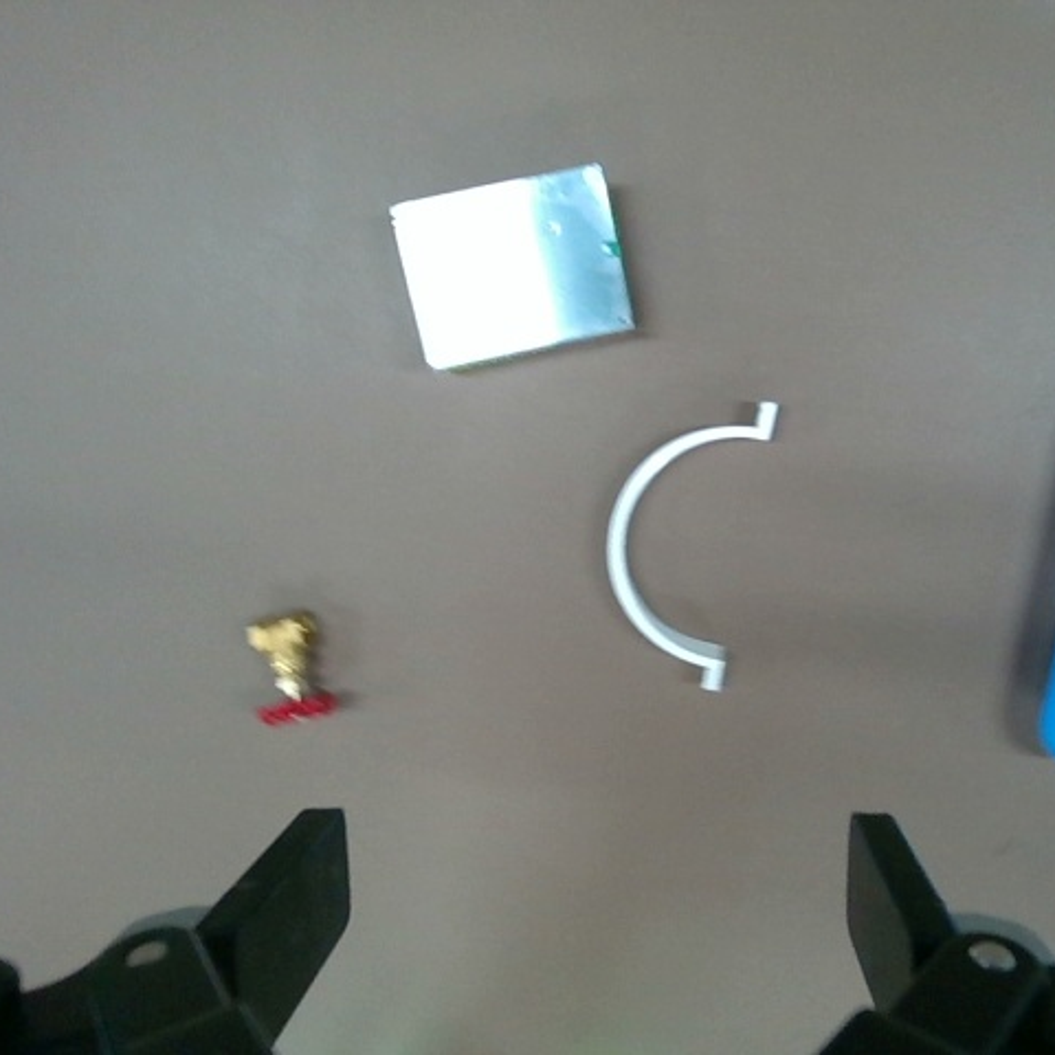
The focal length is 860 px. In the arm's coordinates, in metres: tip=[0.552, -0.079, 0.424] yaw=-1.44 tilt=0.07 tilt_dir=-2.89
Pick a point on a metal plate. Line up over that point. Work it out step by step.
Metal plate: at (515, 264)
Going straight down, the gripper lands at: (630, 530)
Gap right in the image ≈ -0.066 m
Gap up in the image ≈ 0.172 m
Image right, in the arm's axes = (cos(yaw), sin(yaw)) = (cos(-1.44), sin(-1.44)) = (0.130, -0.991)
Image up, in the arm's axes = (-sin(yaw), cos(yaw)) = (0.991, 0.130)
Move = gap right × image right + gap up × image up = -0.066 × (0.130, -0.991) + 0.172 × (0.991, 0.130) = (0.162, 0.088) m
Target = tip + move = (0.552, -0.079) + (0.162, 0.088) = (0.714, 0.009) m
Distance to move = √(0.162² + 0.088²) = 0.184 m
Lined up before moving (within 0.02 m)? 0.184 ≥ 0.02, so no
